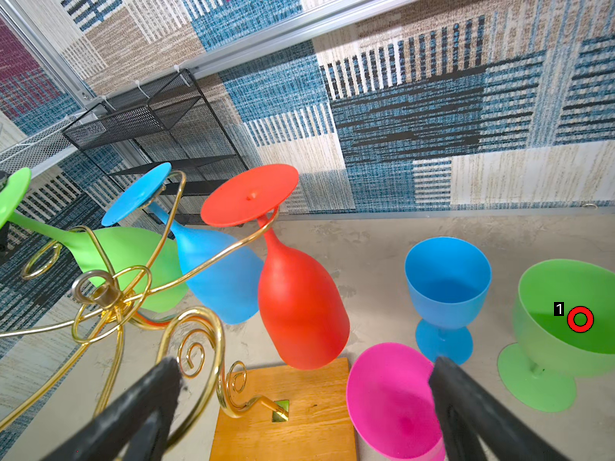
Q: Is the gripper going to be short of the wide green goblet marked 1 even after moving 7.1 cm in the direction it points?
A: yes
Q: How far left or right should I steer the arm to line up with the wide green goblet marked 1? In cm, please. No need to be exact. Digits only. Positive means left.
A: -28
